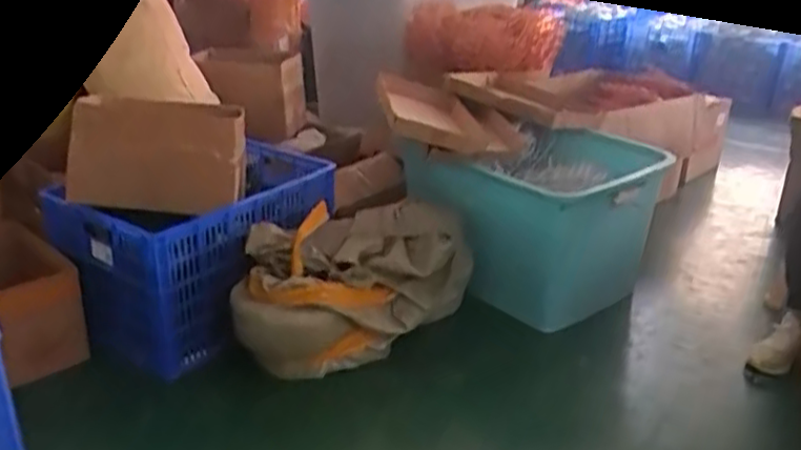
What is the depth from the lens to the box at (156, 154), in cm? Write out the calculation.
Edge pixels: (68, 149), (245, 162)
Real span across the view ≈ 43.3 cm
Span in the image = √((245 − 68)² + (162 − 149)²) = 177 px
Focal length ≈ 730 px
Depth = focal length × real span / span in the image = 730 × 43.3 / 177 = 178.6 cm
